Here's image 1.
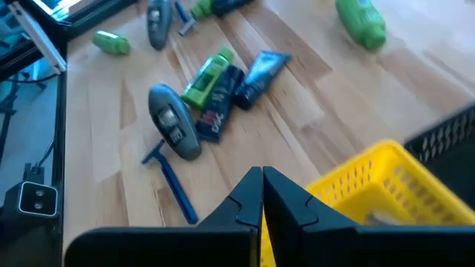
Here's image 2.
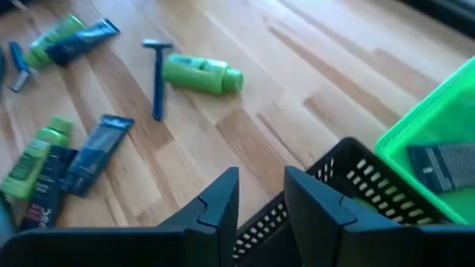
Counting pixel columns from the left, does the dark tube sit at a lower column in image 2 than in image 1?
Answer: yes
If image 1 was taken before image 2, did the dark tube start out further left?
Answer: no
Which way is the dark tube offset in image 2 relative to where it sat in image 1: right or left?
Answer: left
